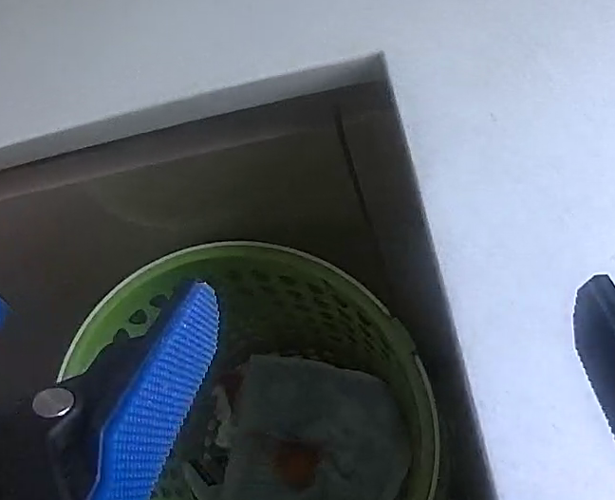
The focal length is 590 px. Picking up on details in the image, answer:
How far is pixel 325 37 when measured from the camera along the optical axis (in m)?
0.266

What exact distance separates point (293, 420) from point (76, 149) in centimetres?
33.4

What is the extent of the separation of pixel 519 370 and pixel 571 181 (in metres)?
0.078

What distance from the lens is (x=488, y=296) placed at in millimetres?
200

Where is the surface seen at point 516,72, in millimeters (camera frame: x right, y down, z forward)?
(91, -76, 235)

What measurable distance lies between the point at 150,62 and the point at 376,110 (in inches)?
4.72

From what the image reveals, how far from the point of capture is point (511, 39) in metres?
0.243

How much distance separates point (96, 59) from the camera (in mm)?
296

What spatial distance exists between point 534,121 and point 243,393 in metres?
0.400

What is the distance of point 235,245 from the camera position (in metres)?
0.408

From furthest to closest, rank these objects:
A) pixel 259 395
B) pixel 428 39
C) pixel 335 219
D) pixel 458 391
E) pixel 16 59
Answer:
pixel 259 395 > pixel 335 219 > pixel 16 59 > pixel 428 39 > pixel 458 391

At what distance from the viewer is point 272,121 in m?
0.307

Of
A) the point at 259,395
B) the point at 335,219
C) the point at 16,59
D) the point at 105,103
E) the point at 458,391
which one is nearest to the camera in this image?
the point at 458,391

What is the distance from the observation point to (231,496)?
0.508 m

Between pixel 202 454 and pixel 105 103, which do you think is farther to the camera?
pixel 202 454

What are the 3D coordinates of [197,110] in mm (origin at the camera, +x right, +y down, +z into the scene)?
(-54, -66, 276)

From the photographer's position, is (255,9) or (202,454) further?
(202,454)

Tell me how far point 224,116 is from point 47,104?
99 millimetres

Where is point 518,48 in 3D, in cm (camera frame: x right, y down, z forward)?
(9.5, -8.9, 24.0)

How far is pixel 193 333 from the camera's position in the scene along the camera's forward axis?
0.116 m

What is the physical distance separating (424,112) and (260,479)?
0.398 m

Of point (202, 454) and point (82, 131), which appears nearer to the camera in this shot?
point (82, 131)

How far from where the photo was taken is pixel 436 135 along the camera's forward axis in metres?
0.231
